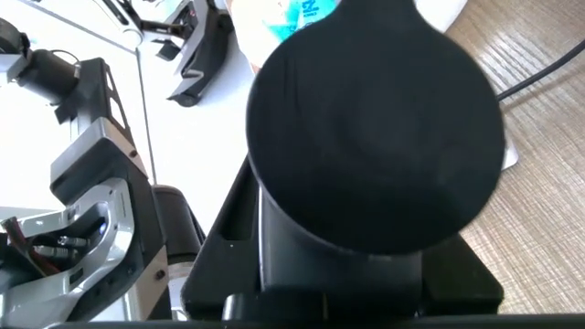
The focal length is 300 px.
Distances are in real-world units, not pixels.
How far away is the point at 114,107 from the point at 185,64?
40.74 inches

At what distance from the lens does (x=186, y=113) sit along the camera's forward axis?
167.8cm

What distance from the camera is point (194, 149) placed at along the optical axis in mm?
1554

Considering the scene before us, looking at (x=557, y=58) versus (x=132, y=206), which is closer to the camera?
(x=557, y=58)

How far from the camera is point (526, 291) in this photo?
0.680ft

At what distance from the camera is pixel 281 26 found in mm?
367

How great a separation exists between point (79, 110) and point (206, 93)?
3.681ft

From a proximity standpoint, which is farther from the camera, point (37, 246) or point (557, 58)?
point (37, 246)

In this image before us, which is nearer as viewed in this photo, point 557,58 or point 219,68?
point 557,58

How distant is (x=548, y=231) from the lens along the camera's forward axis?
0.677 ft

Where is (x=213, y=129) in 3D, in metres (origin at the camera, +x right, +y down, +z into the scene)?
(-0.385, -0.177, 1.489)

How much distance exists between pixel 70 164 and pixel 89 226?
0.361ft

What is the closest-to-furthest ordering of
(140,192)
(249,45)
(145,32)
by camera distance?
(249,45)
(140,192)
(145,32)

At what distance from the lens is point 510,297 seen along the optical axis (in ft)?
0.692

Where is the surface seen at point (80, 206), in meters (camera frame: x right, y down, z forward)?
(-0.302, 0.059, 0.428)

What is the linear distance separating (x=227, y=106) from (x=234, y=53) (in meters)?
0.283

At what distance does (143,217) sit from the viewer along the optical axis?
0.396 m

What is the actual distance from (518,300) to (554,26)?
0.206m

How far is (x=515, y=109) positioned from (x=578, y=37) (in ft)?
0.202

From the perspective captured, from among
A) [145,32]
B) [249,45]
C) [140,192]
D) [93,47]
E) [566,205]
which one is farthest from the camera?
[93,47]

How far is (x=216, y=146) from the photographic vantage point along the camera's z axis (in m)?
1.445

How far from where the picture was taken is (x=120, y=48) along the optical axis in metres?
2.217

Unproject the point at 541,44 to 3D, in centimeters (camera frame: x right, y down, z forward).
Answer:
(19.5, -9.4, 23.0)
